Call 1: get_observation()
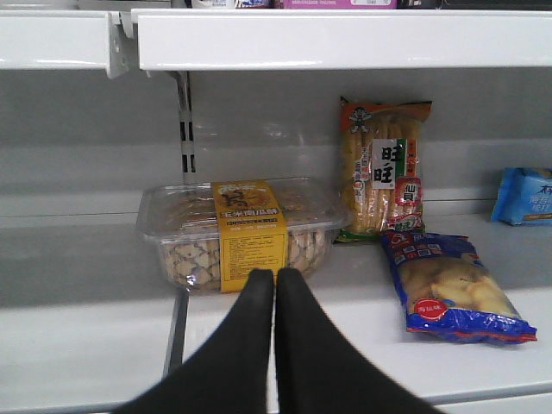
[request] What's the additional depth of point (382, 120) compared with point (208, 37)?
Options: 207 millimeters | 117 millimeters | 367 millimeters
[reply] 367 millimeters
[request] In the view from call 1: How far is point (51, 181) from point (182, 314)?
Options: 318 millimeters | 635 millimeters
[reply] 318 millimeters
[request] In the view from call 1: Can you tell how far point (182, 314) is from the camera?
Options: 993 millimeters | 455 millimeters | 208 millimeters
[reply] 455 millimeters
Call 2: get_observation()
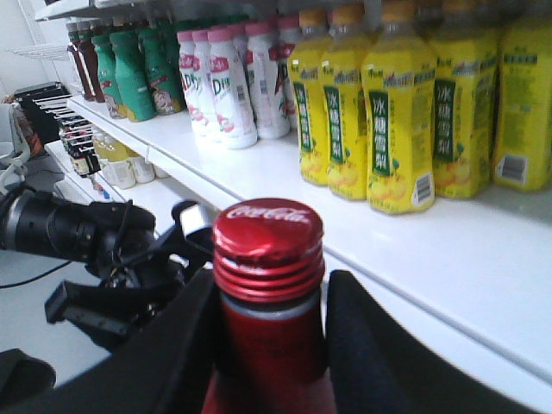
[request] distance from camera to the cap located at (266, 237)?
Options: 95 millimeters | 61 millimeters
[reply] 95 millimeters
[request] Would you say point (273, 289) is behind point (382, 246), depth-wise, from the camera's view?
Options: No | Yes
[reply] No
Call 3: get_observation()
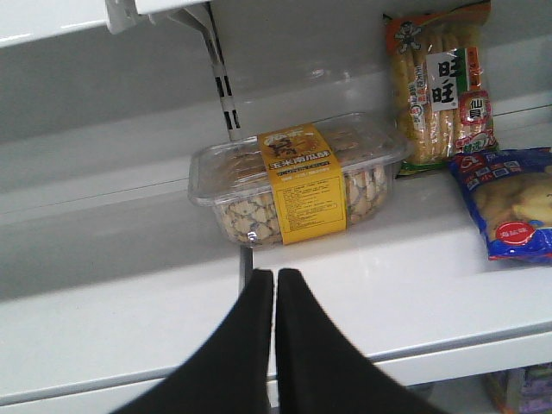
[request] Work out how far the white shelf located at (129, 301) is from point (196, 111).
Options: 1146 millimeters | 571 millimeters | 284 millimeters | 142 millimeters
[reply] 284 millimeters
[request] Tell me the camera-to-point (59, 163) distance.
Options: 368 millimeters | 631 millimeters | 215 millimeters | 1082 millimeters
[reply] 631 millimeters
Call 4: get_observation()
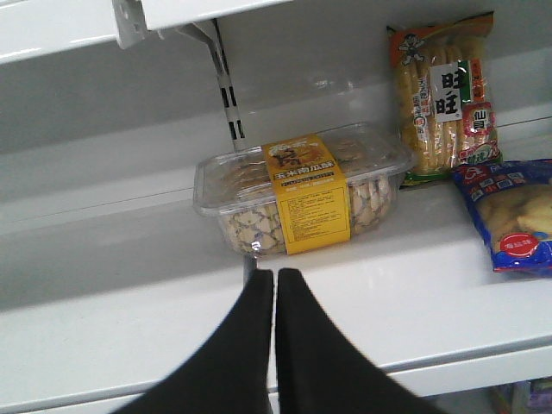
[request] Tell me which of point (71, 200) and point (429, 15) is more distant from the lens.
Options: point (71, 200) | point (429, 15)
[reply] point (71, 200)
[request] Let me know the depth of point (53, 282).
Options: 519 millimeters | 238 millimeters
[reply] 519 millimeters
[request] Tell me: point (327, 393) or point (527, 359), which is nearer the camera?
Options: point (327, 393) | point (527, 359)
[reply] point (327, 393)
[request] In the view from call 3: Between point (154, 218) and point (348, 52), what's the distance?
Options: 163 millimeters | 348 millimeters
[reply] 348 millimeters
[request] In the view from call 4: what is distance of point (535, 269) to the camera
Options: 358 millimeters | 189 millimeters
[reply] 358 millimeters
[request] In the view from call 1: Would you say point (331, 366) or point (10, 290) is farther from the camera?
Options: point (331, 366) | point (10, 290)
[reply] point (10, 290)
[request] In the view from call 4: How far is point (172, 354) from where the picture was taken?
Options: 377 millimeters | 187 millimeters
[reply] 377 millimeters
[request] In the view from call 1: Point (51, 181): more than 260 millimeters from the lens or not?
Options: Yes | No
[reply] Yes
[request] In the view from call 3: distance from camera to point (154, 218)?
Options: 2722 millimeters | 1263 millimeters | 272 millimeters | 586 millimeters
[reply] 586 millimeters
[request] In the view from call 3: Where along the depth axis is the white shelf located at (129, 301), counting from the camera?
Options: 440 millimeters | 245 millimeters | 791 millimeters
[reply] 440 millimeters
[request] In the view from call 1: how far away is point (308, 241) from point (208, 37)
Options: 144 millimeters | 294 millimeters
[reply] 294 millimeters
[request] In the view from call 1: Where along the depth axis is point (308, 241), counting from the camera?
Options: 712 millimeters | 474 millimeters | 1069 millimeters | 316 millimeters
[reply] 474 millimeters
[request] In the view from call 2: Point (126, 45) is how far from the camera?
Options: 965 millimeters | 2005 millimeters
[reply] 965 millimeters
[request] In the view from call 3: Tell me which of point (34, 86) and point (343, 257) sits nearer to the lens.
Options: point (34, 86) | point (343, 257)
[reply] point (343, 257)
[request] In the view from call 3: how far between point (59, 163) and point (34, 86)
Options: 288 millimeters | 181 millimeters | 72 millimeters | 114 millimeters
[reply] 114 millimeters
